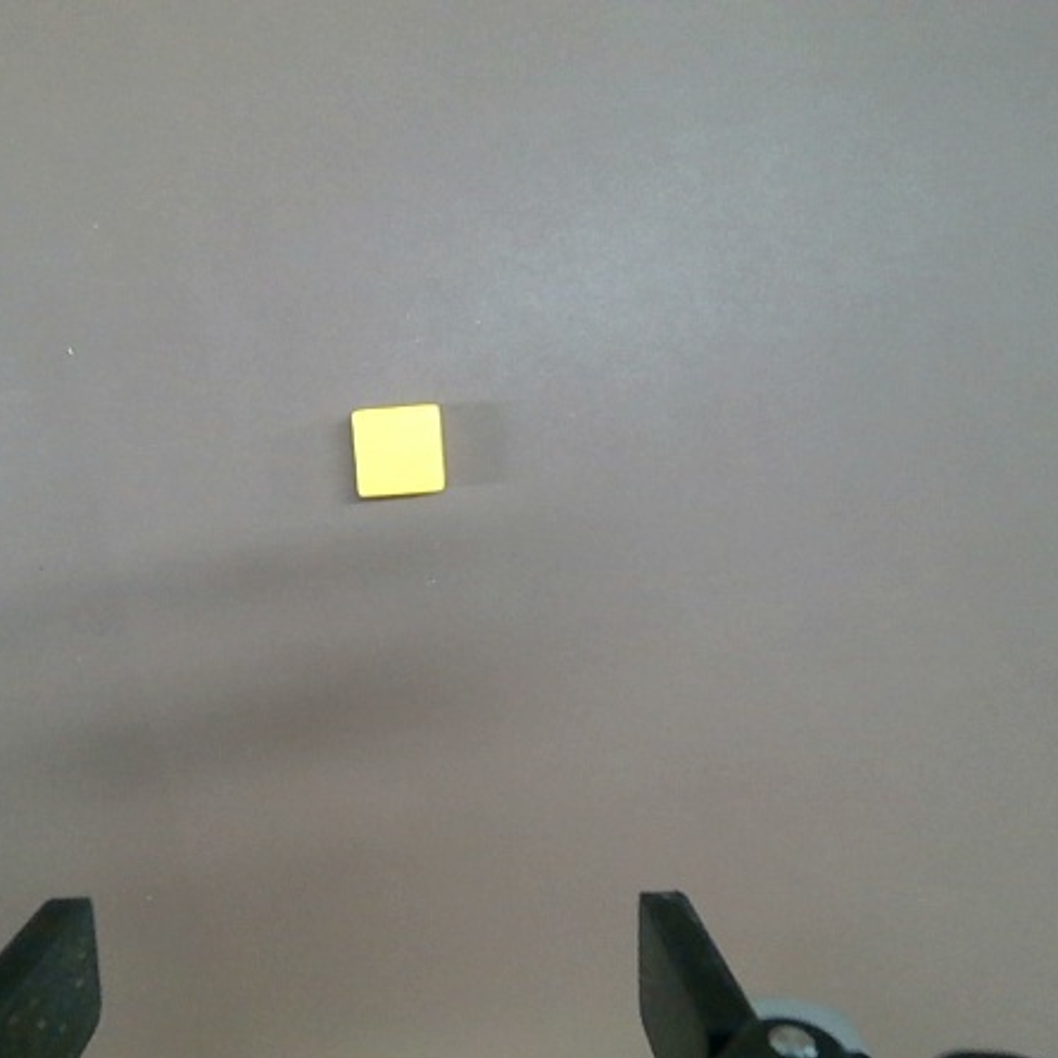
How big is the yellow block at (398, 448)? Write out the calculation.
True size ≈ 5.2 cm
Edges: (395, 408), (402, 496)
Size in pixels = sqrt((402 - 395)^2 + (496 - 408)^2) = 88 px
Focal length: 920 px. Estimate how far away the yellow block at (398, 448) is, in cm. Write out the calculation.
Depth = focal length * true size / size in pixels = 920 * 5.2 / 88 = 54.4 cm
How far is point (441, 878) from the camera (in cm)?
63.1
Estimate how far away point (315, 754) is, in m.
0.619
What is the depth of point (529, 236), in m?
0.553
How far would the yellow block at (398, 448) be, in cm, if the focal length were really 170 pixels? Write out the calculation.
Depth = focal length * true size / size in pixels = 170 * 5.2 / 88 = 10.0 cm
